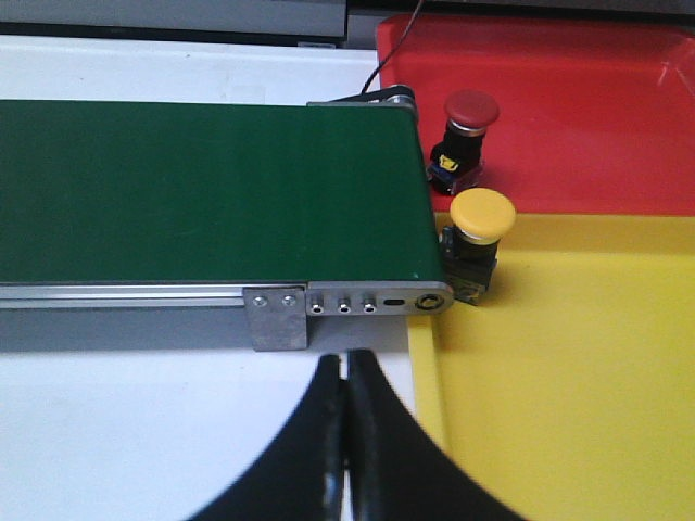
Which is farther from the spot the photo was taken from, point (447, 80) or point (207, 191)? Answer in JSON.
=> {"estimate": "point (447, 80)"}
Please compare point (206, 92) and point (188, 325) and say which is nearer to the camera. Answer in JSON.
=> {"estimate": "point (188, 325)"}
Distance from camera: which is greater, point (324, 280) or point (180, 40)? Answer in JSON.
=> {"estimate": "point (180, 40)"}
Estimate, in the real 3D scene, the distance from point (207, 191) to point (447, 80). Give it in mm. Answer in JSON.
=> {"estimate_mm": 302}
